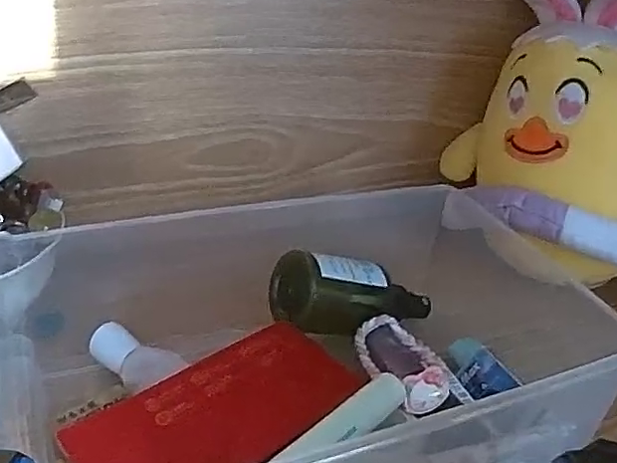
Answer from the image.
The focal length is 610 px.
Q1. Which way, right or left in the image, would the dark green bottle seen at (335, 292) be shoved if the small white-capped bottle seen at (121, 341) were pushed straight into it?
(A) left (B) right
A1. B

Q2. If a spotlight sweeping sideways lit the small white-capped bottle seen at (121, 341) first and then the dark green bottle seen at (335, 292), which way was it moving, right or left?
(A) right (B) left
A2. A

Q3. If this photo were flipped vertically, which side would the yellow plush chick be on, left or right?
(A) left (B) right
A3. B

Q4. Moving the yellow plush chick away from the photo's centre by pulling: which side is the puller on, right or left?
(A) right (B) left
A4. A

